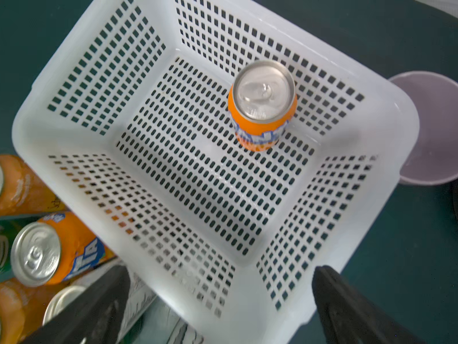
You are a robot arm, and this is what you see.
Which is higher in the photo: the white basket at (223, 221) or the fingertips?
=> the white basket at (223, 221)
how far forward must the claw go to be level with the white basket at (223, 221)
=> roughly 6.1 inches
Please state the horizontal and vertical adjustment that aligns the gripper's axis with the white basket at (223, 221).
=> 0.4 inches right, 4.0 inches down
